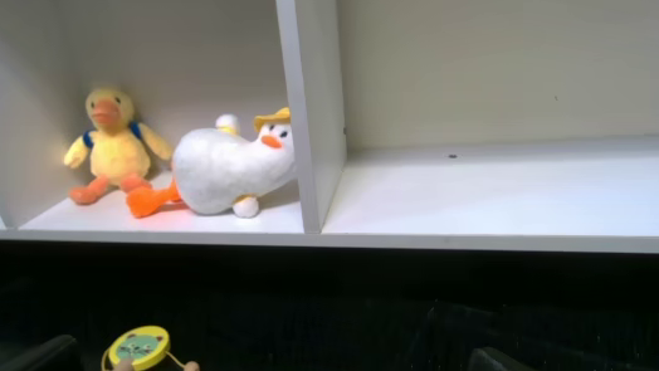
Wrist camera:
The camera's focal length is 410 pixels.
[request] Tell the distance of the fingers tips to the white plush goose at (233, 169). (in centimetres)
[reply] 26.1 centimetres
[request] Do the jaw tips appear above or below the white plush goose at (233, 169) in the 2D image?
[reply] below
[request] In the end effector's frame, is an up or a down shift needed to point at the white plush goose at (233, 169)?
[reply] down
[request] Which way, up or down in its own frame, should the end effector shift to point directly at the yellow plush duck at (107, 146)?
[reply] down
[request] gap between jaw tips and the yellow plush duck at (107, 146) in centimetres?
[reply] 41.9 centimetres
